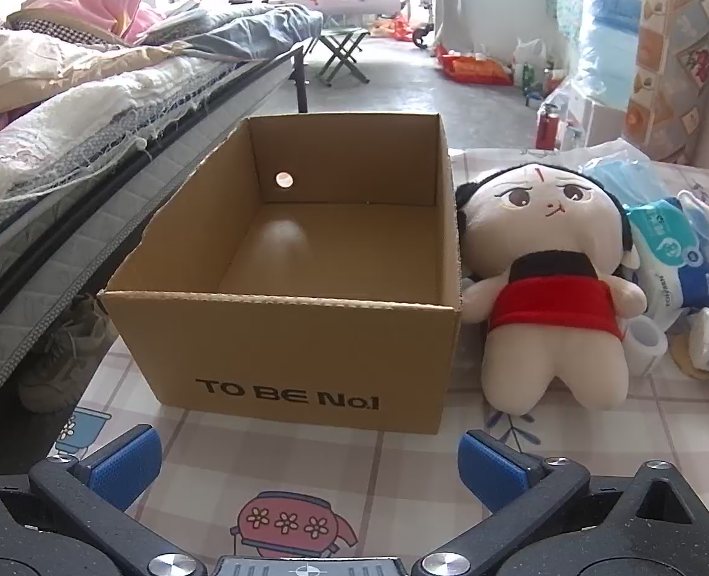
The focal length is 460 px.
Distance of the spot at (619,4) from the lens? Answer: 90.2 cm.
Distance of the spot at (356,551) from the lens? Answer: 22.8 cm.
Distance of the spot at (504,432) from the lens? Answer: 28.5 cm.
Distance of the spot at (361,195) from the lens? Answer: 51.7 cm.
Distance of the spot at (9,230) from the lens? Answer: 43.1 cm.
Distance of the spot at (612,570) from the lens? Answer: 5.2 cm.
